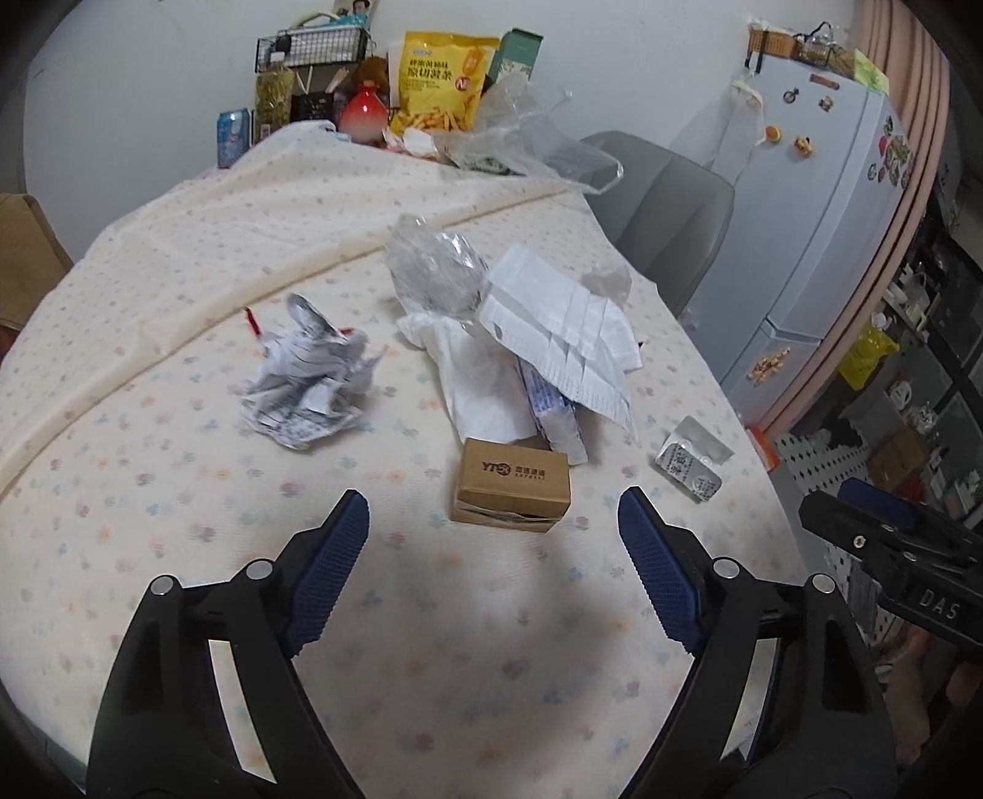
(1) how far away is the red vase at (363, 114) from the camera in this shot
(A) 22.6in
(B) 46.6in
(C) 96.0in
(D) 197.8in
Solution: A
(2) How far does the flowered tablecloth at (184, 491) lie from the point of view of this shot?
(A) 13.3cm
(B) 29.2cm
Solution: A
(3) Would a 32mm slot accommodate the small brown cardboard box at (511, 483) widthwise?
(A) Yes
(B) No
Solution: B
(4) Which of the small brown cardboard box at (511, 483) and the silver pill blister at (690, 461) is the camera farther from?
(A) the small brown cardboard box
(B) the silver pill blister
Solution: B
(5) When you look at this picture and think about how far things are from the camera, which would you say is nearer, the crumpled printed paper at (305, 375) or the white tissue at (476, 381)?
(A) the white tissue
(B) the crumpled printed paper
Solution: B
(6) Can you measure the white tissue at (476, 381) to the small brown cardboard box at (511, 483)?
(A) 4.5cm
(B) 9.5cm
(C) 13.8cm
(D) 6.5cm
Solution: D
